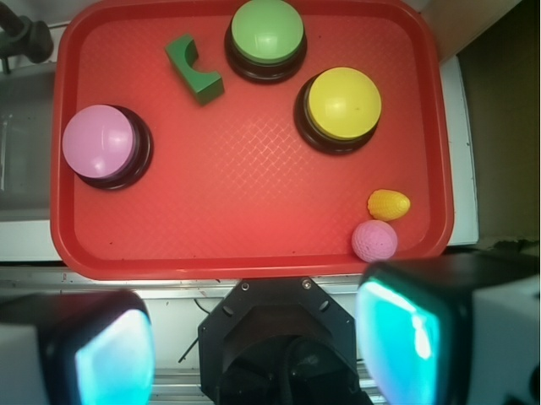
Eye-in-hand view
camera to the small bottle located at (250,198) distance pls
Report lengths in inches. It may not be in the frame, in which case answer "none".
none

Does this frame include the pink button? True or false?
true

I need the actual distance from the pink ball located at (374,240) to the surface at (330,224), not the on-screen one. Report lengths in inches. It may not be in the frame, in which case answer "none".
The pink ball located at (374,240) and the surface at (330,224) are 1.9 inches apart.

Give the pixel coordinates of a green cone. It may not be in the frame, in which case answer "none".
none

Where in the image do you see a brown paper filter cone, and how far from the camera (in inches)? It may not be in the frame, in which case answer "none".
none

